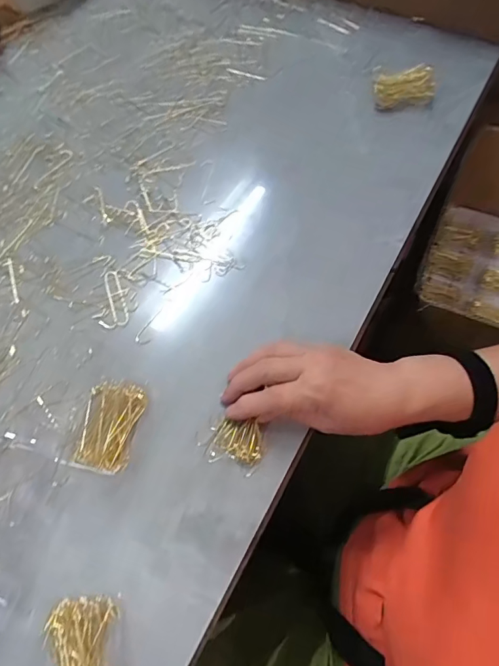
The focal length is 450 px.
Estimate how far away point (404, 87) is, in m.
0.535
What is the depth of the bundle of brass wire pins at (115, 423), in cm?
37.0
